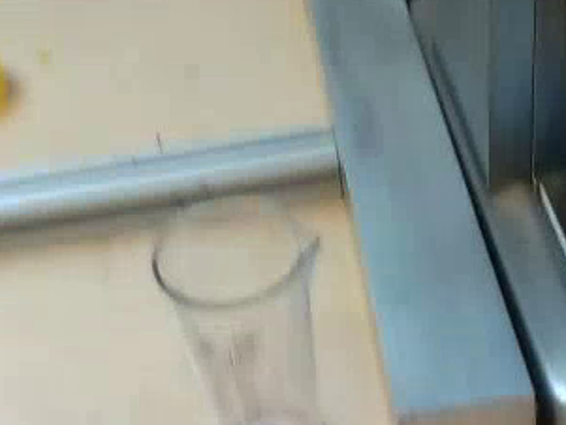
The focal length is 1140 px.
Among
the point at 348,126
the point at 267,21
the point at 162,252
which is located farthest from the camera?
the point at 267,21

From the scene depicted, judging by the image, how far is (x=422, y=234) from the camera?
1.545ft

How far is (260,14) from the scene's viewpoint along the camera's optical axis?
0.713 m

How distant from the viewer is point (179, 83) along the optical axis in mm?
665

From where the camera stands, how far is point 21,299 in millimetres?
546

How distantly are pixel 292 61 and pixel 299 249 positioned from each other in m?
0.302

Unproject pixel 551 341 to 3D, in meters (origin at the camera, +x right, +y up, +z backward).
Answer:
(0.099, -0.047, -0.413)

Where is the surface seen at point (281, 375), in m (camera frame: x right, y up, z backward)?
(-0.001, -0.058, -0.401)

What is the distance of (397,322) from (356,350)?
0.062m

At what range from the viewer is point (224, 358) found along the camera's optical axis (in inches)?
15.28

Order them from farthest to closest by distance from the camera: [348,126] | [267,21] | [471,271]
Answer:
[267,21]
[348,126]
[471,271]

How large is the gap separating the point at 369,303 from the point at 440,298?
0.030 m

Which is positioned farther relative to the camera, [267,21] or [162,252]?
[267,21]

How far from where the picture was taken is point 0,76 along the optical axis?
67.1cm

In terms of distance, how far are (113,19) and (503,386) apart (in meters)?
0.414

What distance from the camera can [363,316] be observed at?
1.664 feet

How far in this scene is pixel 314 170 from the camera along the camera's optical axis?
559 millimetres

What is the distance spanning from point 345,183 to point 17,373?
0.169 m

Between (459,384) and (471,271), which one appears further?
(471,271)

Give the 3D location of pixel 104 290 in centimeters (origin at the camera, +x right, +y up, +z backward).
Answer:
(-8.4, -3.7, -54.3)

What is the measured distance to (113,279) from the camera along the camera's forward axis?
0.549 meters

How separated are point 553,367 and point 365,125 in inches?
6.85

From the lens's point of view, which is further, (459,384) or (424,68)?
(424,68)
